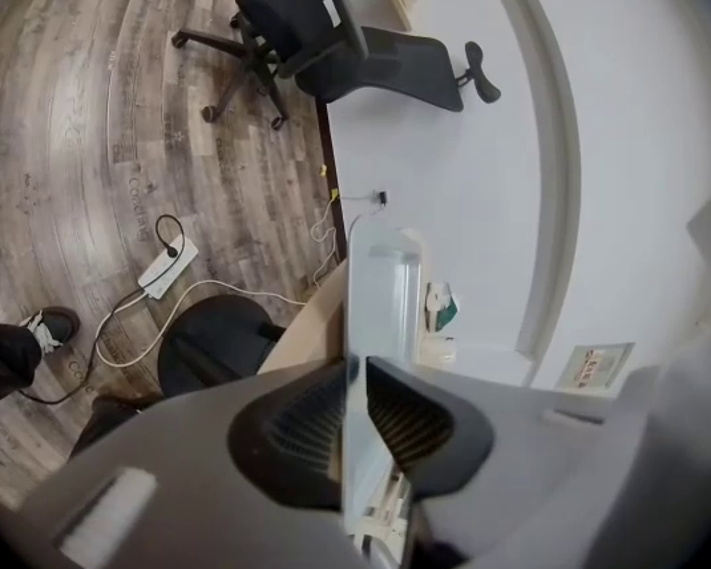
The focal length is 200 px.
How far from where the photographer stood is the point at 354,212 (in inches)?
49.35

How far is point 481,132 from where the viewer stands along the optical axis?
29.49 inches

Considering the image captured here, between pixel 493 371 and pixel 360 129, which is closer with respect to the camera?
pixel 360 129

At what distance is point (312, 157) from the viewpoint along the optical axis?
3.609ft

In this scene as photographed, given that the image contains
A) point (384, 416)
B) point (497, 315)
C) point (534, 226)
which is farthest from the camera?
point (497, 315)

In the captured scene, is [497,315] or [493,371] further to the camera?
[493,371]

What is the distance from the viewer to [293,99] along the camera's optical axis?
2.834 feet

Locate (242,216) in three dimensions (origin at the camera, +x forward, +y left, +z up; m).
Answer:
(0.780, 0.498, 0.295)

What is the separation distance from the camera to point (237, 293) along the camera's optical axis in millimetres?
806

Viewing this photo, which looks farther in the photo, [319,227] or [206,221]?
[319,227]

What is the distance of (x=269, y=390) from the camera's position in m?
0.075

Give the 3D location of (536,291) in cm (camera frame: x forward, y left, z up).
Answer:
(96.2, -106.9, -6.6)

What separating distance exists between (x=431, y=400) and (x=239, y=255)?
3.018 feet

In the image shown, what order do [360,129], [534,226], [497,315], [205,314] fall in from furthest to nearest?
[497,315], [360,129], [534,226], [205,314]

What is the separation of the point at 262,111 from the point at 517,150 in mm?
1299

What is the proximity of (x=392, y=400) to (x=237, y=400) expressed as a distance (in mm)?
68

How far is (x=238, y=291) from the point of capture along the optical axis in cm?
81.0

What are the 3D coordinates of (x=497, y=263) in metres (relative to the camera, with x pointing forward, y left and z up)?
(1.007, -0.812, 0.104)

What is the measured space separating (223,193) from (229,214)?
3.59 inches

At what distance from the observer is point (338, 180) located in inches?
47.27

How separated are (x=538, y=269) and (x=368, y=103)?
137.2 cm

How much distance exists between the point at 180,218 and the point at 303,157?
2.571ft

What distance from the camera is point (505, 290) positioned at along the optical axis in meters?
1.045
